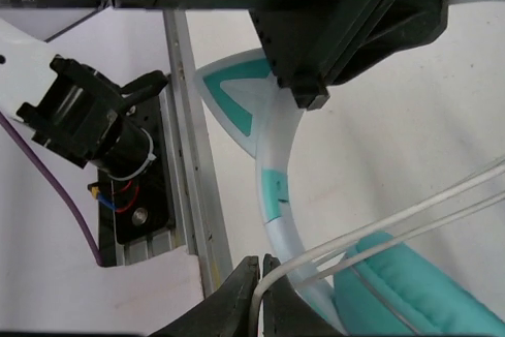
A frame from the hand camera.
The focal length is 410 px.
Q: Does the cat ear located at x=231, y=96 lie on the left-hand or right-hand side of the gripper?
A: Left.
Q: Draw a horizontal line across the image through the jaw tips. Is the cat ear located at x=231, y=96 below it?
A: No.
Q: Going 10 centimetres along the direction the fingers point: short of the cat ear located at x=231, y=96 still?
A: No.
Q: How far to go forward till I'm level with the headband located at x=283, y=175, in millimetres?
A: 49 millimetres.
